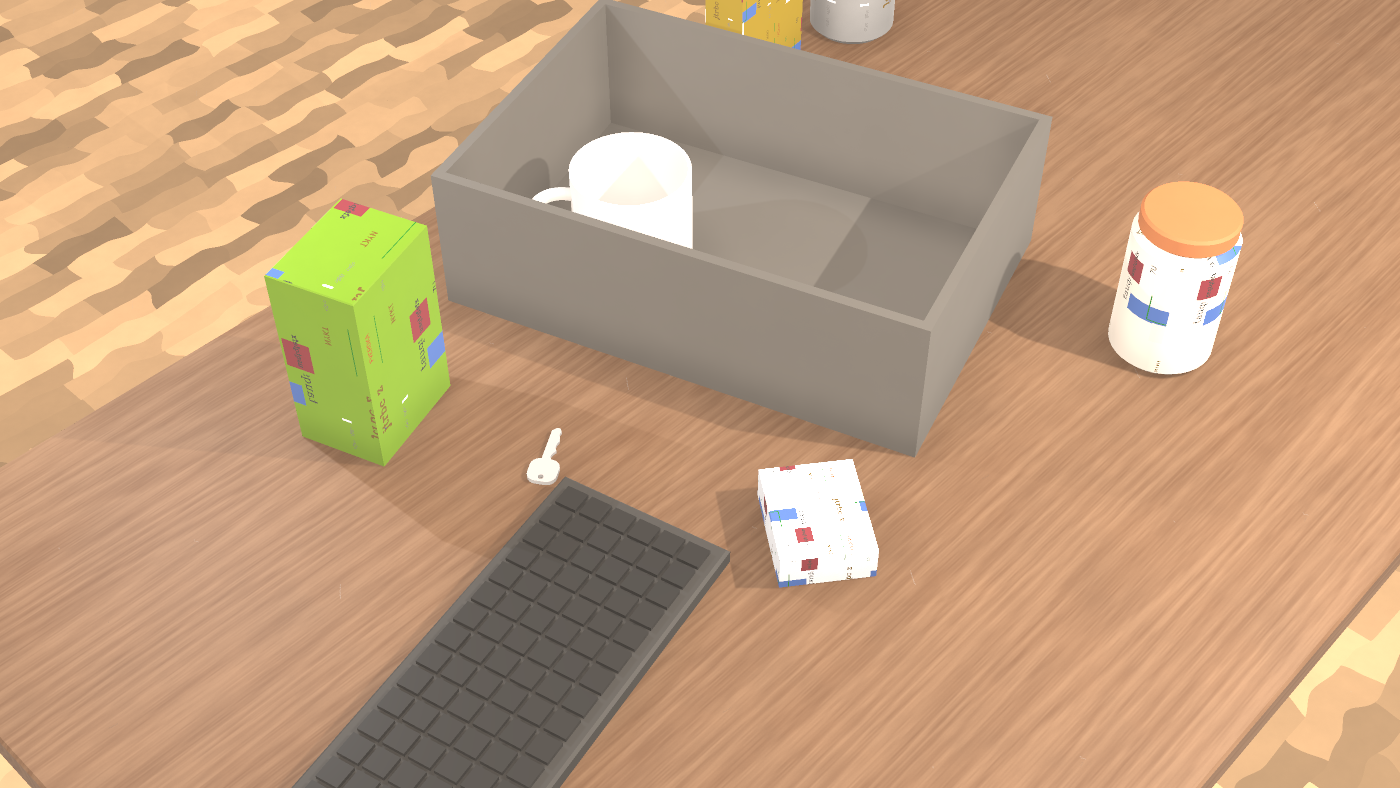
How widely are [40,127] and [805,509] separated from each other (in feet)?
6.849

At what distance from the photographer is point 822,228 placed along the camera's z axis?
1371 mm

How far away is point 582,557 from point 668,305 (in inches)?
7.90

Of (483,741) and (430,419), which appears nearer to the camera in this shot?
(483,741)

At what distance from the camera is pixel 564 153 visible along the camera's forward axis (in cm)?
140.6

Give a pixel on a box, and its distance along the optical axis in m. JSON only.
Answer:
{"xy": [360, 330], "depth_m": 1.104}

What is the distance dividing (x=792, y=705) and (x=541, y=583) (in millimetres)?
179

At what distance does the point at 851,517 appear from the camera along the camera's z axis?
112.3 centimetres

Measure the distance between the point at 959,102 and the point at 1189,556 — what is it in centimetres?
38.7

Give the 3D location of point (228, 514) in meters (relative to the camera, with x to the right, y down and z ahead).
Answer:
(-0.319, 0.082, 1.163)

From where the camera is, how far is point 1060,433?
1.215 meters

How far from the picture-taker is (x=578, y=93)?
139.5 centimetres

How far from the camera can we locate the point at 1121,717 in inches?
41.17

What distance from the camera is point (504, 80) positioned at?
113.79 inches

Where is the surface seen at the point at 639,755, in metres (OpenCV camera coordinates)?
(-0.036, 0.216, 1.027)

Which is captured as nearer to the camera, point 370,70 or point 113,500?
point 113,500

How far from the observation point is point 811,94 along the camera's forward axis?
53.37 inches

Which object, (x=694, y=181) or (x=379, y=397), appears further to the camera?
(x=694, y=181)
